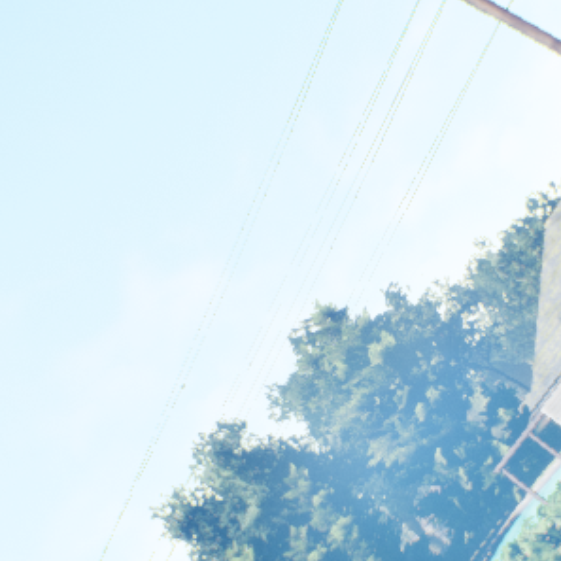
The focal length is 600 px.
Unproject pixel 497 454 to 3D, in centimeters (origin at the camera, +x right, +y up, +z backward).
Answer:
(1723, -1377, -4415)

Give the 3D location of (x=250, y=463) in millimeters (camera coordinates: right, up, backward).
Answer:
(-2687, -18042, -57763)

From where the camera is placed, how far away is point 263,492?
5587 cm

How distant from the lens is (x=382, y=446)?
50926 millimetres

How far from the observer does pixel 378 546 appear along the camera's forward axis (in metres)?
45.4

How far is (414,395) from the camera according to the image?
5117 centimetres

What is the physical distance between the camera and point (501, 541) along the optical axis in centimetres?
3881

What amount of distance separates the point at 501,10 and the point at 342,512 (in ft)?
139

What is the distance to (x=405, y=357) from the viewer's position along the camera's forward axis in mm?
50600

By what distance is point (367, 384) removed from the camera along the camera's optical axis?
5037 cm

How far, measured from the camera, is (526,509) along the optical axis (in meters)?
39.9

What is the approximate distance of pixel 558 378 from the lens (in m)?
20.4

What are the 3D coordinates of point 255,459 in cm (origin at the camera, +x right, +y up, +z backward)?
(-209, -1726, -5638)
